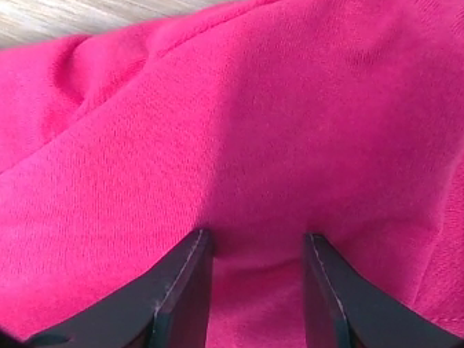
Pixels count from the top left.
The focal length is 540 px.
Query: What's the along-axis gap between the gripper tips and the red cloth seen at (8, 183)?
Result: ~0.012 m
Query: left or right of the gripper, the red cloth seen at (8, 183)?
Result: left
